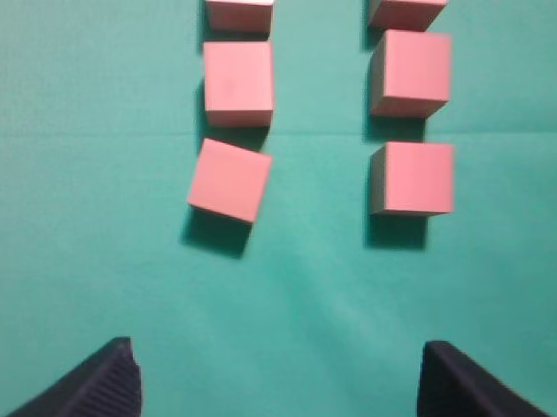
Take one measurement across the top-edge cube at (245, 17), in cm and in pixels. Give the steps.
True size ≈ 3.0 cm
Endpoints: (208, 17), (271, 17)
Apparent size = 271 - 208 = 63 px
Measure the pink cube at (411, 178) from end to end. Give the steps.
True size ≈ 3.7 cm
Endpoints: (371, 177), (453, 180)
Apparent size = √((453 - 371)² + (180 - 177)²) = 82 px
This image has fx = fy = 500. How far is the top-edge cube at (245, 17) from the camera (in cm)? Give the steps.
Depth = focal length · true size / apparent size = 500 · 3.0 / 63 = 23.8 cm
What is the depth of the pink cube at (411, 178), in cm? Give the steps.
Depth = focal length · true size / apparent size = 500 · 3.7 / 82 = 22.6 cm
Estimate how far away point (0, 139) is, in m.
0.24
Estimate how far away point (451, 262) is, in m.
0.25
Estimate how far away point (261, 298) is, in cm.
24.2
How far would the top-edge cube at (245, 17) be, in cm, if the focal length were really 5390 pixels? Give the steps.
Depth = focal length · true size / apparent size = 5390 · 3.0 / 63 = 256.7 cm
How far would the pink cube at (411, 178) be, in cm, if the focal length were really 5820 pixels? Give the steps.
Depth = focal length · true size / apparent size = 5820 · 3.7 / 82 = 262.6 cm
